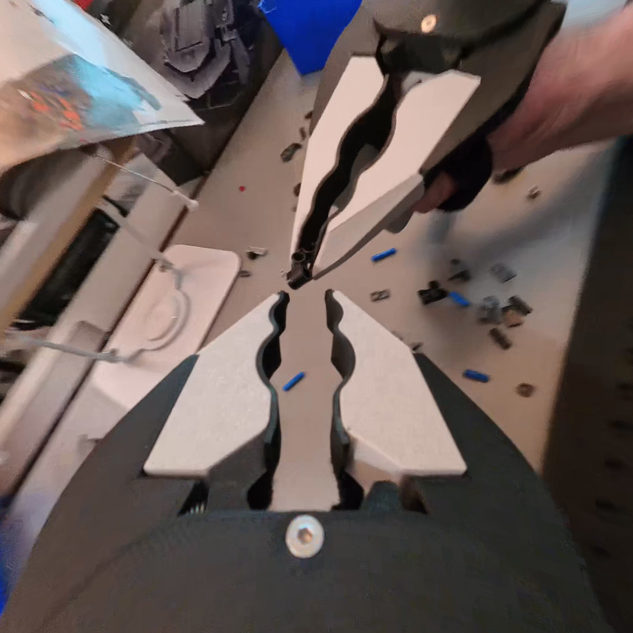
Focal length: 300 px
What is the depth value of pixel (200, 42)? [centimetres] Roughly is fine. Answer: 46
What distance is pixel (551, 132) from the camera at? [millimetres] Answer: 164
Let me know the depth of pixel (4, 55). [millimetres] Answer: 228
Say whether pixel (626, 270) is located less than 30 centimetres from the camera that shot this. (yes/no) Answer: yes
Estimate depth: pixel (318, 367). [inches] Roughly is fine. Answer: 11
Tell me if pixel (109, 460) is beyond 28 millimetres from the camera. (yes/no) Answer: yes
